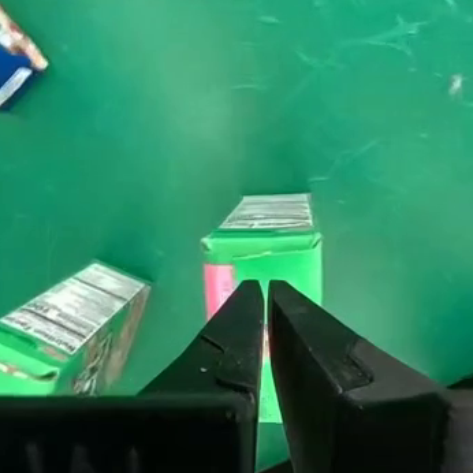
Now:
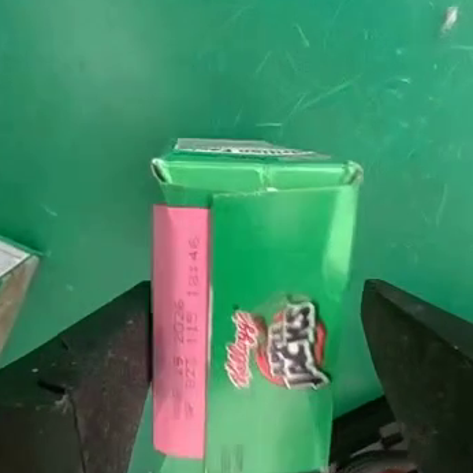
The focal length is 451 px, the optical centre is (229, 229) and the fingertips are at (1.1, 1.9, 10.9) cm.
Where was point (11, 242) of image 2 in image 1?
[133, 276]
